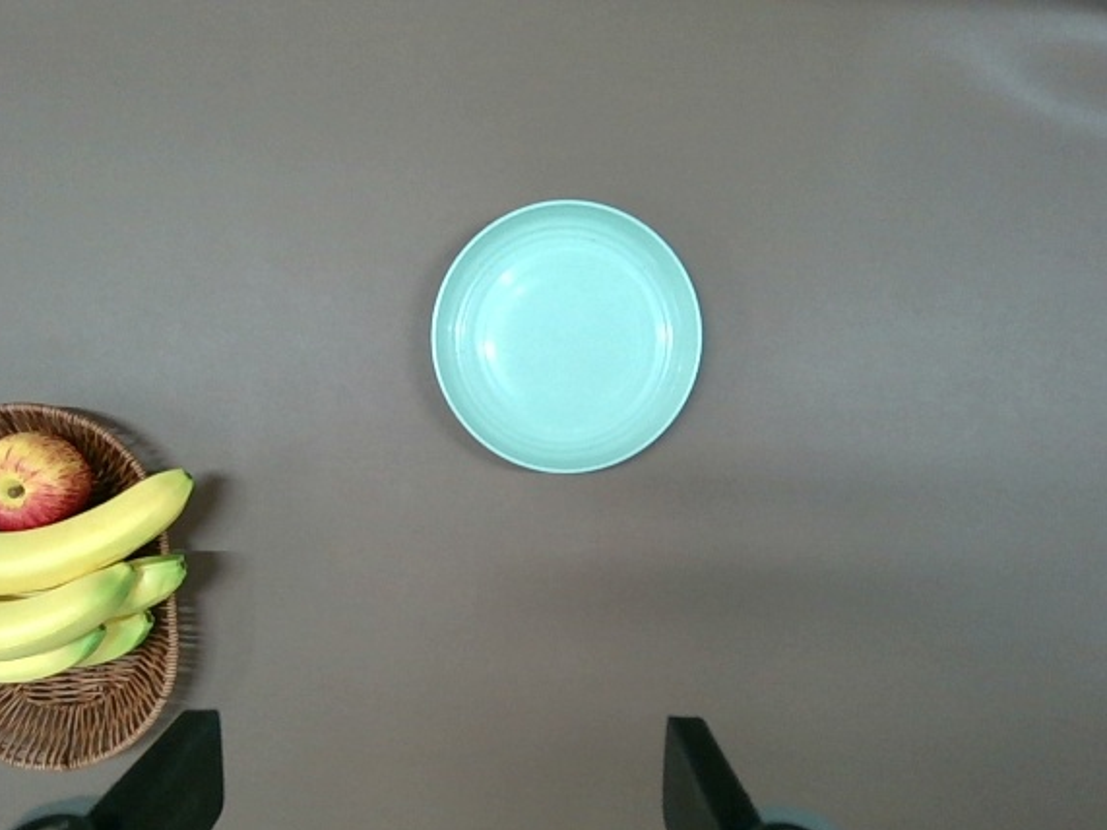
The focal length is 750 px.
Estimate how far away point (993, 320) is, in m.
0.579
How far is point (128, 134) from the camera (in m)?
0.556
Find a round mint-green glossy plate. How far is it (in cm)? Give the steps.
Pixel: (567, 330)
Endpoints: (567, 200), (567, 472)
Span in the image = 472 − 200 = 272 px
Actual span ≈ 19.8 cm
Distance = focal length × actual span / span in the image = 750 × 19.8 / 272 = 54.6 cm
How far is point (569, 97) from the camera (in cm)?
55.9
